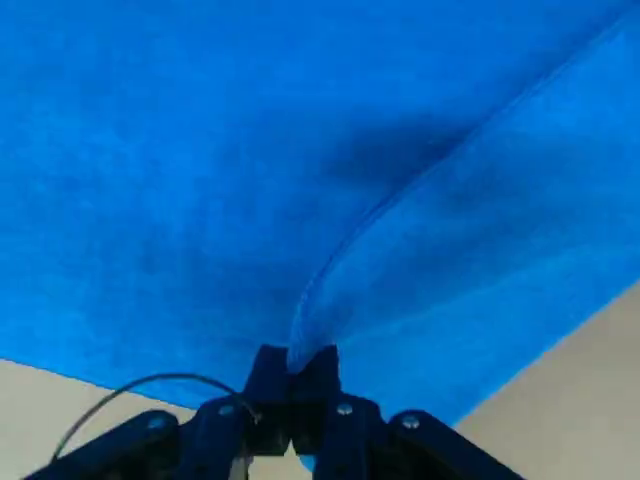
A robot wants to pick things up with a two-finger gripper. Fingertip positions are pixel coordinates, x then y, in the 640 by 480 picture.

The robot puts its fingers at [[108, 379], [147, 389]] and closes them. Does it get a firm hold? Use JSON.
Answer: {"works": false, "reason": "slips"}

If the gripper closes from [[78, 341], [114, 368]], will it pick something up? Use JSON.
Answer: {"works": false, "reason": "misses"}

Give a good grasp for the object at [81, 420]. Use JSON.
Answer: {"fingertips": [[120, 371], [138, 393]]}

